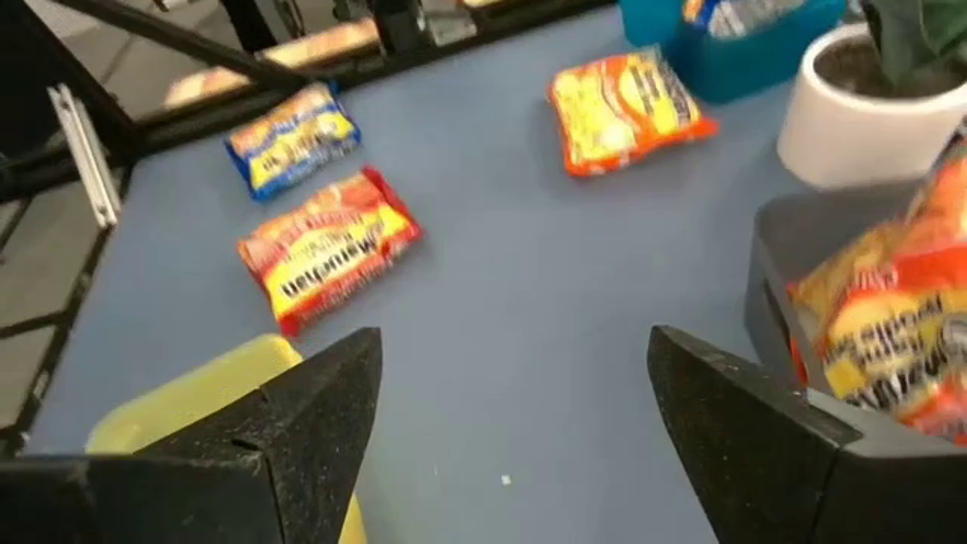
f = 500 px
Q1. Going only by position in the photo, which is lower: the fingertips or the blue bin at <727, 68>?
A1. The fingertips.

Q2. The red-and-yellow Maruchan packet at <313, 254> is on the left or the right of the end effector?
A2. Left.

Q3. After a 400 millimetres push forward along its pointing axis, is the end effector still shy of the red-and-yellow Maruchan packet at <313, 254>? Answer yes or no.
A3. No.

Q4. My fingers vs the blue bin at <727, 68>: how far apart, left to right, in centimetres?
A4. Right: 19.2 centimetres.

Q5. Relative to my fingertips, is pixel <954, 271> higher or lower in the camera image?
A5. Higher.

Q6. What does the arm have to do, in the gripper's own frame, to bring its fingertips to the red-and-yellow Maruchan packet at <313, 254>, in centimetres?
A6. Left: 13.8 centimetres / down: 6.4 centimetres / forward: 25.7 centimetres.

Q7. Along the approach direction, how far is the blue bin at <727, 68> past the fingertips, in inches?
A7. Approximately 13.5 inches.

